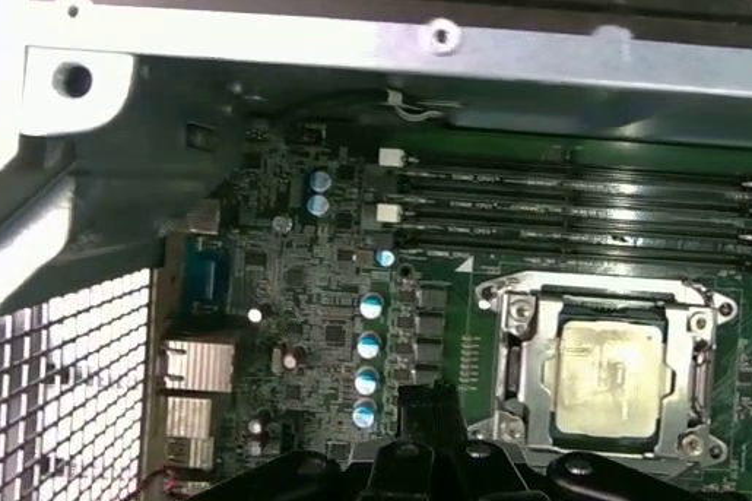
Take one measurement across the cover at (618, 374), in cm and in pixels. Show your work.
Real span ≈ 8.3 cm
Edges: (494, 365), (710, 381)
Span in pixels = √((710 − 494)² + (381 − 365)²) = 217 px
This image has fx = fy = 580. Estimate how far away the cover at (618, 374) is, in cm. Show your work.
Distance = focal length × real span ÷ span in pixels = 580 × 8.3 ÷ 217 = 22.2 cm
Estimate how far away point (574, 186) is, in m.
0.224
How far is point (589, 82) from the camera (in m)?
0.078
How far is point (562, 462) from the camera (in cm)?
10.8
